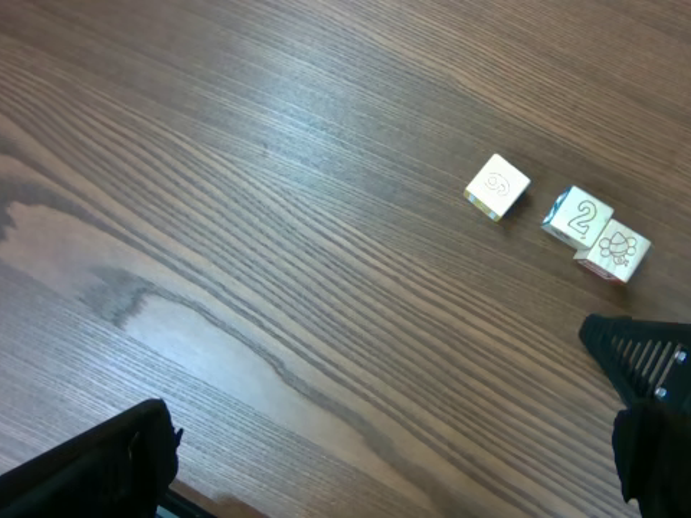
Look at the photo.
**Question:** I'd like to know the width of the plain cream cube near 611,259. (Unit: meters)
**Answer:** About 0.028 m, judging by the image.

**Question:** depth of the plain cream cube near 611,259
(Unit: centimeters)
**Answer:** 29.0 cm from the camera.

